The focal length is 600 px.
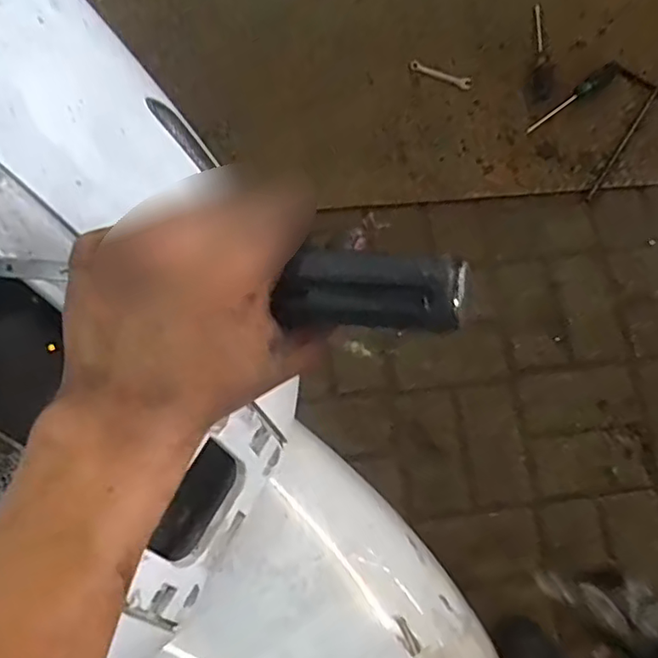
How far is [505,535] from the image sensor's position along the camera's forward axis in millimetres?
990

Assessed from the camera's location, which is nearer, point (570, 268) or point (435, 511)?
point (435, 511)

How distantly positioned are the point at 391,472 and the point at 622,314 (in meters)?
0.50

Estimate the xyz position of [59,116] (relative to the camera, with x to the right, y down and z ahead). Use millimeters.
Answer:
(-124, -97, 277)

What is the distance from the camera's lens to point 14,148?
25.7 cm

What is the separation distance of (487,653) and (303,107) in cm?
106.9

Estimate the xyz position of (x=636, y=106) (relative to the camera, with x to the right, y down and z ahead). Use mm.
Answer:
(625, -452, 1227)

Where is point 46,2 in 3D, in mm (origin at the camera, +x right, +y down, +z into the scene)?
(-135, -156, 287)

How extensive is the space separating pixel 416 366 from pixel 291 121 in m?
0.60

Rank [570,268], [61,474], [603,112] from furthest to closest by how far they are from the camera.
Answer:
[603,112]
[570,268]
[61,474]

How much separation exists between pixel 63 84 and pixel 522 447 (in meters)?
0.92

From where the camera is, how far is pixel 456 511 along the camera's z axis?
3.274 ft

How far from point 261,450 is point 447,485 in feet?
2.20

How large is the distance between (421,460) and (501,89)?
0.75 metres

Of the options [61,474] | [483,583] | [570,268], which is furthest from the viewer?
[570,268]

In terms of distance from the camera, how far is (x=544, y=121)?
1.20 metres

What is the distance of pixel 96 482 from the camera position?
0.635 feet

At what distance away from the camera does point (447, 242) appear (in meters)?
1.15

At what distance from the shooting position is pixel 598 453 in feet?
3.33

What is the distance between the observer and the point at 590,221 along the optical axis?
1144mm

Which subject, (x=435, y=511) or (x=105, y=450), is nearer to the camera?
(x=105, y=450)

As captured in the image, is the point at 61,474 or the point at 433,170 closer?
the point at 61,474

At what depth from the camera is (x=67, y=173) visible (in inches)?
10.85
